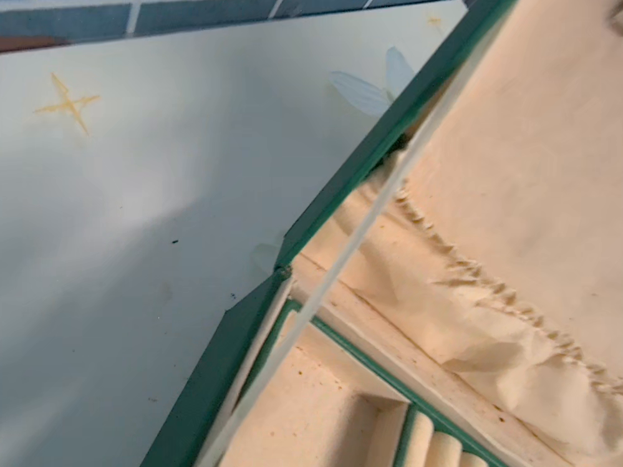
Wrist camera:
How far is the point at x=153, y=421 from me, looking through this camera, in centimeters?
16.6
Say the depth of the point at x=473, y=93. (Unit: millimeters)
143
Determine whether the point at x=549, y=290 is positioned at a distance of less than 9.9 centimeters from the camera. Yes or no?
No
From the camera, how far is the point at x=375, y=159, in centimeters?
14.6
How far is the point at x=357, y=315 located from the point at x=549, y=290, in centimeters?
7.2
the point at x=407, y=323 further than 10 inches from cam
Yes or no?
No
